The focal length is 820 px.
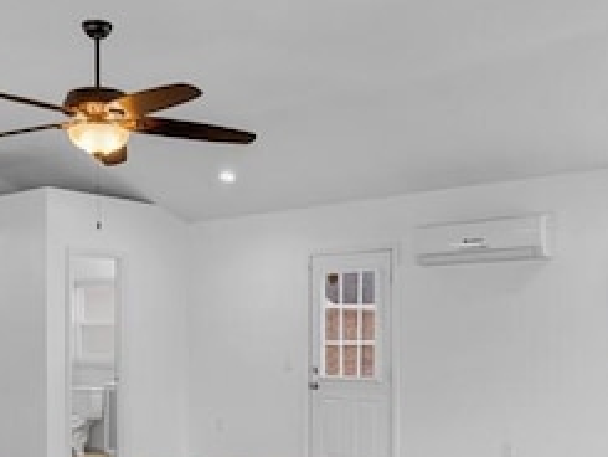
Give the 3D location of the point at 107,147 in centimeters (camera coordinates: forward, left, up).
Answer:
(382, 92, 37)

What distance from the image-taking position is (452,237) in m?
6.44

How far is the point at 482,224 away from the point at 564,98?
49.5 inches

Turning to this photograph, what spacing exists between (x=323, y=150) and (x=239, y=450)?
3029 millimetres

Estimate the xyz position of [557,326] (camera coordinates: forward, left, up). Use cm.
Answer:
(612, -180, -73)

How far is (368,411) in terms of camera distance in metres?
6.95

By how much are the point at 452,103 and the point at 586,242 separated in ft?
4.74

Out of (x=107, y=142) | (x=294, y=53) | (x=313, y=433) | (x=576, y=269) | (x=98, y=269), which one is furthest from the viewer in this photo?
(x=98, y=269)

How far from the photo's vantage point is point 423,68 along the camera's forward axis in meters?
5.01

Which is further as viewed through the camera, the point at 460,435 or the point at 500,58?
the point at 460,435

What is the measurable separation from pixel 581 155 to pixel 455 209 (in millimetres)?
1069

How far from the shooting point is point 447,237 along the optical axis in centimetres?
646

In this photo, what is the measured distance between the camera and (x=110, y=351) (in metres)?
9.63

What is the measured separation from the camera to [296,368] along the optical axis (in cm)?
739

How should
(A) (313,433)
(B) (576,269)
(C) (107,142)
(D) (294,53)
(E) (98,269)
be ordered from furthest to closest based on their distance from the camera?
(E) (98,269) → (A) (313,433) → (B) (576,269) → (D) (294,53) → (C) (107,142)

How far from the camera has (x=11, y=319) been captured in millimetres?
6981

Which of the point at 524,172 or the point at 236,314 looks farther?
the point at 236,314

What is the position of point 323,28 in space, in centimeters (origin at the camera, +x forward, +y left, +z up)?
(435, -8, 98)

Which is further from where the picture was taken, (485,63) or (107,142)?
(485,63)

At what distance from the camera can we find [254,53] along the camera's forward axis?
15.3 ft

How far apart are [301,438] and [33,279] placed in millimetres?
2752

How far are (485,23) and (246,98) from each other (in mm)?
1687

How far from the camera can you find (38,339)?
671 centimetres
